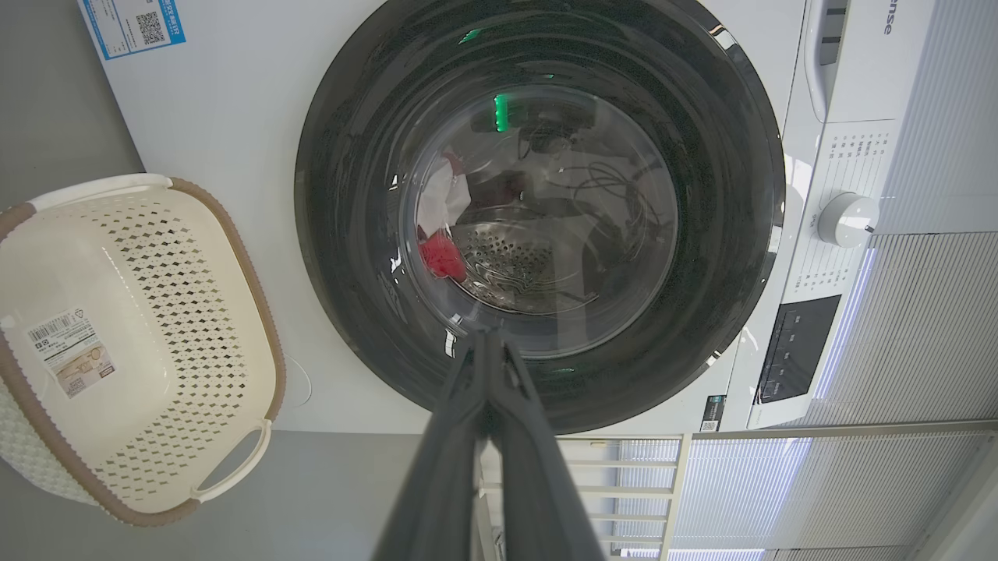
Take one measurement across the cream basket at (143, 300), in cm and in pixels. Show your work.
Physical size ~ 28.0 cm
Opposite edges: (143, 174), (143, 526)
Apparent size = 526 - 174 = 352 px
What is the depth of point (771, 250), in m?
0.34
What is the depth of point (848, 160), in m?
0.34
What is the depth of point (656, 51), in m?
0.29
